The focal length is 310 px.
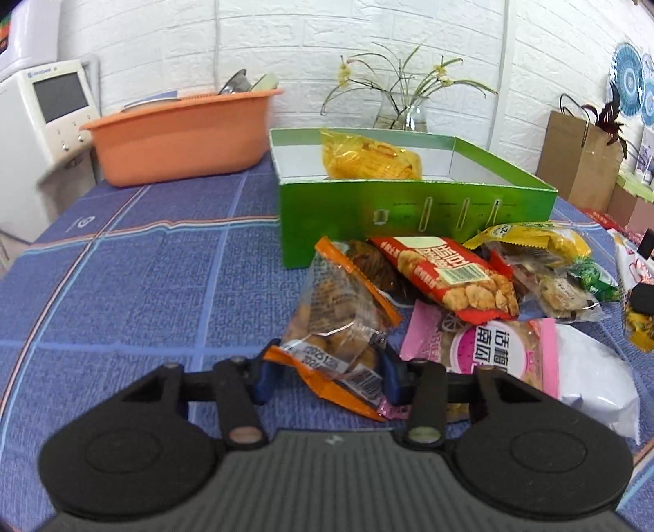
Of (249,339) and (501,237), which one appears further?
(501,237)

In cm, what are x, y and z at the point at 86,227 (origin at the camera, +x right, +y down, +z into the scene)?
(-29.8, -5.3, 26.7)

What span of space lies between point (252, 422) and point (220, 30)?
2.132 feet

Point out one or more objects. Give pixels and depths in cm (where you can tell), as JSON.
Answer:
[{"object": "brown paper bag", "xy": [581, 155], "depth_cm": 53.8}, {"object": "open green box", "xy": [408, 213], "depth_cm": 21.5}, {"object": "yellow bag", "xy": [368, 157], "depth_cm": 22.6}, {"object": "orange basin", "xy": [180, 135], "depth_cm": 32.3}, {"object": "white appliance", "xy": [45, 118]}]

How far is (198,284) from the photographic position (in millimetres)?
202

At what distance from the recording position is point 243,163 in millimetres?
386

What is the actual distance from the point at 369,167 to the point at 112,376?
0.23 meters

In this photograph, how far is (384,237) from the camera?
222mm

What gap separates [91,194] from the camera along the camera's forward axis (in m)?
0.36

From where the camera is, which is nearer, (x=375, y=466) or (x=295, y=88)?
(x=375, y=466)

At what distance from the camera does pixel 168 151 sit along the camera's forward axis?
0.34m

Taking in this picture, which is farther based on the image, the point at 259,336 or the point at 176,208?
the point at 176,208

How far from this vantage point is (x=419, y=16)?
452mm

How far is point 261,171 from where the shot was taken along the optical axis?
40.2cm

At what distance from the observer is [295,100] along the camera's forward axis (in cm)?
54.1

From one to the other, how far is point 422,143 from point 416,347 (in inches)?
13.00

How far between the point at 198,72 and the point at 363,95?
1.127 feet

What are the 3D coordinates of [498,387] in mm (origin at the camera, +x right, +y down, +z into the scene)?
(49, 35, 78)
